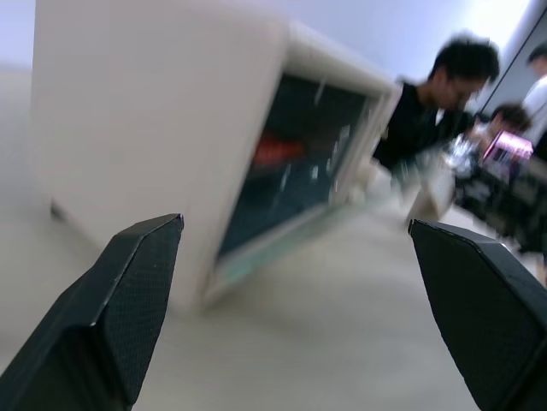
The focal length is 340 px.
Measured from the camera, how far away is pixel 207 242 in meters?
0.188

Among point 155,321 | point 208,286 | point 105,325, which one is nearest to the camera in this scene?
point 105,325

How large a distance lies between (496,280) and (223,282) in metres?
0.178

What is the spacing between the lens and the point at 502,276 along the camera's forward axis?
6.5 centimetres

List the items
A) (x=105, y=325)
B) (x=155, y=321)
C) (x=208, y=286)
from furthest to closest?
(x=208, y=286) > (x=155, y=321) > (x=105, y=325)

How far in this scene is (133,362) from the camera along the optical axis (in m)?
0.067

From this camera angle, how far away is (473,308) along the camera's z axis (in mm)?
71

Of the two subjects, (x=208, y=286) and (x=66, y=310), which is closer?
(x=66, y=310)

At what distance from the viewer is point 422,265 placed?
96 millimetres

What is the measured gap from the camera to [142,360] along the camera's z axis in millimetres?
71

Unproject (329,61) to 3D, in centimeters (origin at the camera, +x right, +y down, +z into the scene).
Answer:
(3.1, -8.1, 18.7)

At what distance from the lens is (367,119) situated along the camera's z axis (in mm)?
364

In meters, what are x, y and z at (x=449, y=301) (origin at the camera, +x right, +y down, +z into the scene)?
(0.042, 0.023, 0.080)

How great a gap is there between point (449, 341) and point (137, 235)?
0.252 ft

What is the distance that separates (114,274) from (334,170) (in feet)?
1.134

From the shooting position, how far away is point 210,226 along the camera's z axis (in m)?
0.184

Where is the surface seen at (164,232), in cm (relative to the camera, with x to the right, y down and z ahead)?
(-2.8, 0.7, 8.6)

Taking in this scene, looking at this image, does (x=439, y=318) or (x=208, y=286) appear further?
(x=208, y=286)

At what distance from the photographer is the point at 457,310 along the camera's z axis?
76mm

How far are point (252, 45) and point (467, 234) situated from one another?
11.7 centimetres

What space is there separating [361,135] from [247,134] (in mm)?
243

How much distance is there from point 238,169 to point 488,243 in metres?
0.118
